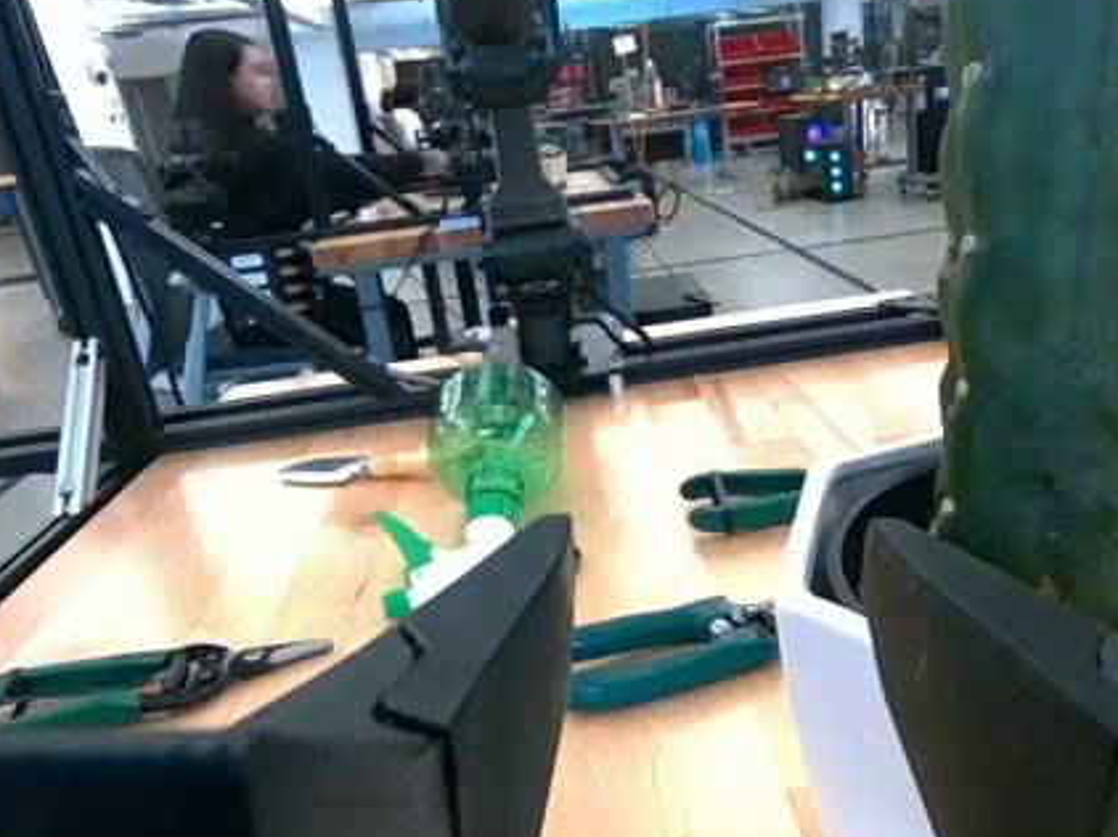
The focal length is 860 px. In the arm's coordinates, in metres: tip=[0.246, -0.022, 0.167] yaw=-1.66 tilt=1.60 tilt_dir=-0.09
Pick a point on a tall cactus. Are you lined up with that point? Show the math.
Tall cactus: at (1108, 30)
Going straight down, the gripper lands: below the image
Gap right in the image ≈ 0.077 m
Gap up in the image ≈ 0.062 m
Image right, in the arm's axes = (cos(yaw), sin(yaw)) = (cos(-1.66), sin(-1.66)) = (-0.089, -0.996)
Image up, in the arm's axes = (-sin(yaw), cos(yaw)) = (0.996, -0.089)
Move = gap right × image right + gap up × image up = 0.077 × (-0.089, -0.996) + 0.062 × (0.996, -0.089) = (0.055, -0.082) m
Target = tip + move = (0.246, -0.022) + (0.055, -0.082) = (0.301, -0.104) m
Distance to move = √(0.055² + (-0.082)²) = 0.099 m
Lined up (within 0.02 m)? 0.099 ≥ 0.02, so no
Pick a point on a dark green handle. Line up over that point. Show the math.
Dark green handle: at (626, 684)
Going straight down, the gripper lands: below the image
Gap right in the image ≈ -0.043 m
Gap up in the image ≈ 0.209 m
Image right, in the arm's axes = (cos(yaw), sin(yaw)) = (cos(-1.66), sin(-1.66)) = (-0.089, -0.996)
Image up, in the arm's axes = (-sin(yaw), cos(yaw)) = (0.996, -0.089)
Move = gap right × image right + gap up × image up = -0.043 × (-0.089, -0.996) + 0.209 × (0.996, -0.089) = (0.212, 0.024) m
Target = tip + move = (0.246, -0.022) + (0.212, 0.024) = (0.458, 0.002) m
Distance to move = √(0.212² + 0.024²) = 0.213 m
Already lined up (within 0.02 m)? 0.213 ≥ 0.02, so no
